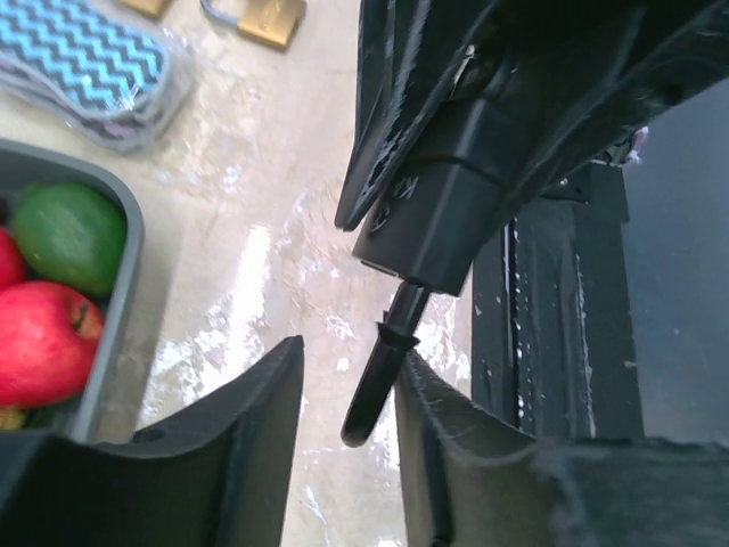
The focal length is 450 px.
### In terms of depth, which comes first from the camera: the spot at pixel column 37, row 62 or the spot at pixel column 590, row 227?
The spot at pixel column 37, row 62

### What's the depth to the spot at pixel column 420, row 137? Measure in cm.
11.9cm

### What depth would a depth sensor at the camera report for the spot at pixel column 690, row 238? Measure in cm.
44.7cm

### Find the distance between the spot at pixel column 386, row 18 and the camera. Measure in cm.
13.3cm

### What's the depth of the spot at pixel column 98, row 312 in this frame? Measure in cm.
30.4cm

### What is the distance between the camera and the spot at pixel column 106, row 235? Measure in cm.
30.0cm

### Estimate how far the spot at pixel column 37, row 62 lies from the spot at pixel column 690, row 238 in the physical scene. Measure in cm.
60.4cm

